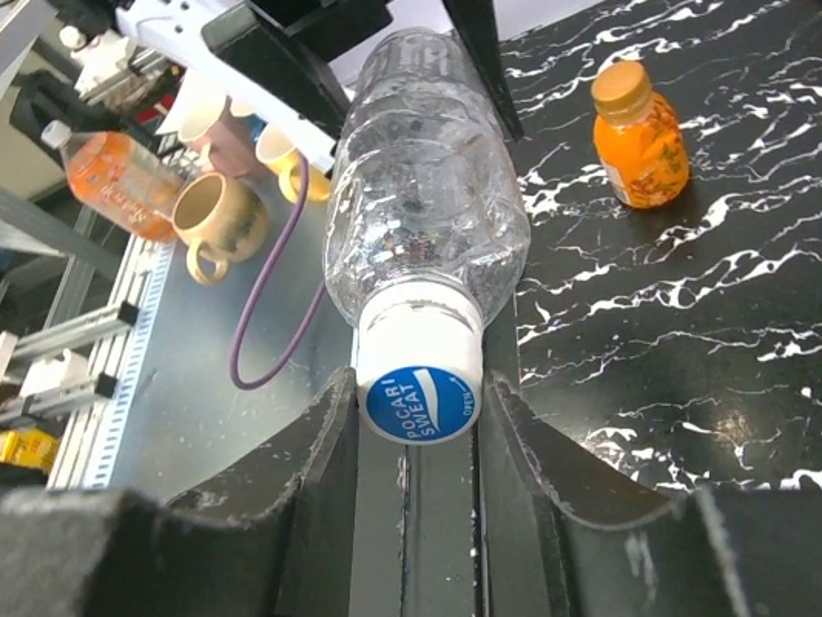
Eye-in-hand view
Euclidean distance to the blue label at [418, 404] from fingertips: 1.4 centimeters
